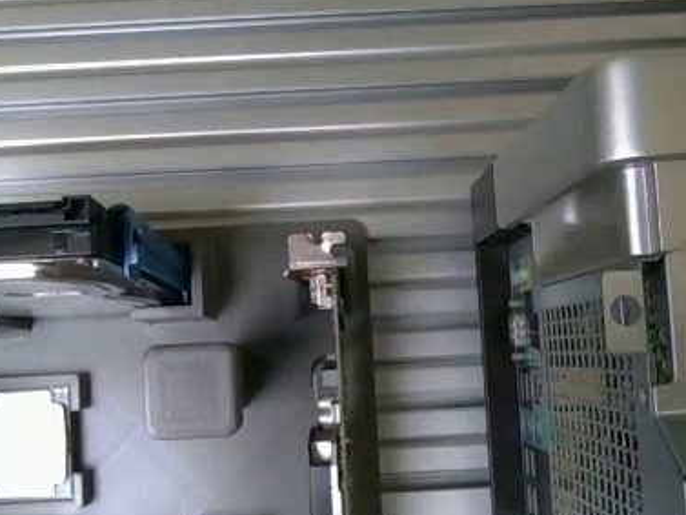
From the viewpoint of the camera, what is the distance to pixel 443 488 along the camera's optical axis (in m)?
0.356

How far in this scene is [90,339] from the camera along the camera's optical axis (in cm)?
35.2

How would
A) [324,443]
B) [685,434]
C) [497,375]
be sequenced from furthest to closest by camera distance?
1. [497,375]
2. [324,443]
3. [685,434]

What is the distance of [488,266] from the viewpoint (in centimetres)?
35.5

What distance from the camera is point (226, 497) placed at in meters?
0.346

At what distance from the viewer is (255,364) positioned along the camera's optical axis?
0.356 m

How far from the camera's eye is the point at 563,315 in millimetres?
284

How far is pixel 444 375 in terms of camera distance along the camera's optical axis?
0.364 metres

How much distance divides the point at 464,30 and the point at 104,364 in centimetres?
25.6

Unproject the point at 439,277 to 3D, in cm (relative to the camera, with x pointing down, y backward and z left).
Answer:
(1.1, -37.1, -4.9)

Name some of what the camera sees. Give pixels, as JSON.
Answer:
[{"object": "gpu", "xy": [350, 406]}]

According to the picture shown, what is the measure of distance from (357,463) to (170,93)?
8.45 inches

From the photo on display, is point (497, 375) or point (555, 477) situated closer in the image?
point (555, 477)

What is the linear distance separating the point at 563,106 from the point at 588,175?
1.06 inches

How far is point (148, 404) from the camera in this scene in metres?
0.215

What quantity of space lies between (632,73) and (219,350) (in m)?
0.144

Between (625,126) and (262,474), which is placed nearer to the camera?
(625,126)

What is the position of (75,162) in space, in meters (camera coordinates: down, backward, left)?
(-0.050, -0.373, 0.141)
